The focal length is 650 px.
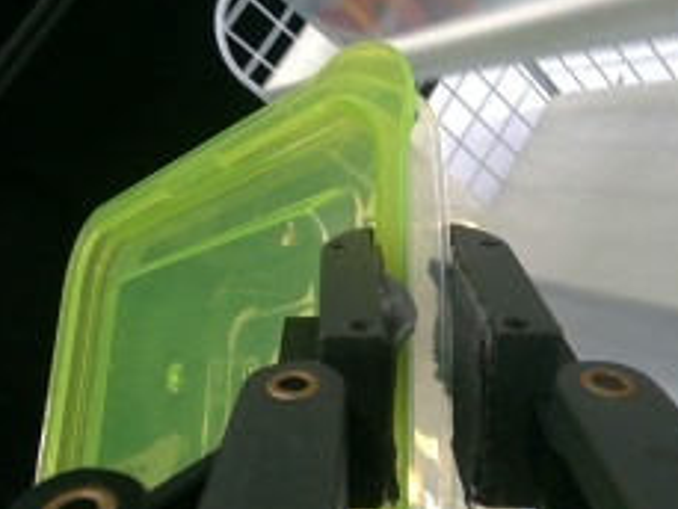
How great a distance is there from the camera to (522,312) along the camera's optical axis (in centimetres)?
8.0

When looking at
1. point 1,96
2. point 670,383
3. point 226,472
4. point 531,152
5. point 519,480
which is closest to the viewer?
point 226,472

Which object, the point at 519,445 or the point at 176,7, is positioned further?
the point at 176,7

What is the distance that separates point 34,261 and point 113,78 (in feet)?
1.131

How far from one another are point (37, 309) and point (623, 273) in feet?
3.364

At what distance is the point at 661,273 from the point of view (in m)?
0.330

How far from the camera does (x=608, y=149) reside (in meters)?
0.407

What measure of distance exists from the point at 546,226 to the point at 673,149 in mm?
87

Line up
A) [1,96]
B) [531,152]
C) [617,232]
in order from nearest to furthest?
[617,232] → [531,152] → [1,96]

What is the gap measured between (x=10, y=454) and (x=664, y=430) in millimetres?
1262

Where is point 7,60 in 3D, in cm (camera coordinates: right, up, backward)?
(-53.1, 31.1, -103.5)

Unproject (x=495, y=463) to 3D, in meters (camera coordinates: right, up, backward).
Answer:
(0.019, -0.026, -0.079)

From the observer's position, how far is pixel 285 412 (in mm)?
67

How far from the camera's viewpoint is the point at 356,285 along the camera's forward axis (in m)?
0.090

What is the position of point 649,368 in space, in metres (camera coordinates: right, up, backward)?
(0.157, -0.058, -0.322)

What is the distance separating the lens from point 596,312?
1.199 feet

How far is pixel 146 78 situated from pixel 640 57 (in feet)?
3.027

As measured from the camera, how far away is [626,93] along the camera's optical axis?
42.3cm

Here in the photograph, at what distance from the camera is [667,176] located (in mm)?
360

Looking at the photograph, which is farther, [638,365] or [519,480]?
[638,365]

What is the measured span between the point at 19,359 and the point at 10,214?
24.9 cm

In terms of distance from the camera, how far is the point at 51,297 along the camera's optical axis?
1.128 metres
